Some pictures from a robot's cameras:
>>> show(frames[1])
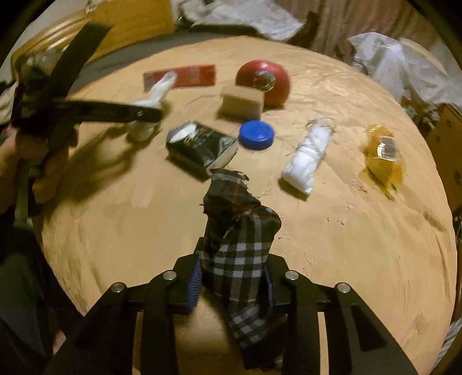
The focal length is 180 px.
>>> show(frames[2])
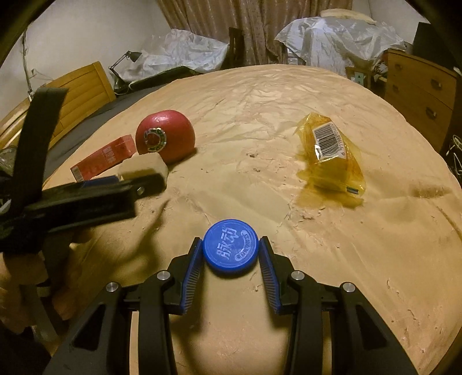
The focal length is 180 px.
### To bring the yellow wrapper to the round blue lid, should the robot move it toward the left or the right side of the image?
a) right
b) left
b

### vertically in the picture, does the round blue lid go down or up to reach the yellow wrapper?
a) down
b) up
b

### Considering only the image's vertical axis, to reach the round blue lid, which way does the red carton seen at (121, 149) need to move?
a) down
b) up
a

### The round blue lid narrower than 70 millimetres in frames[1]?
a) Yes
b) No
a

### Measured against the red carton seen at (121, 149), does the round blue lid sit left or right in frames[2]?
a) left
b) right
b

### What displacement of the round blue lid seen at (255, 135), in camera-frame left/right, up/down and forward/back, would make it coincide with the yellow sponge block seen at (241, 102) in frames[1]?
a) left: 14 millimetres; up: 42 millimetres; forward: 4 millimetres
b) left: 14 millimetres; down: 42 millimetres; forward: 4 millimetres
a

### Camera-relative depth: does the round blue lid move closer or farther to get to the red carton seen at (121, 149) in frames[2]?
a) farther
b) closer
a

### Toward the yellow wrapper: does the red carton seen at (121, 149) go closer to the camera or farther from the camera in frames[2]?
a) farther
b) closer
b

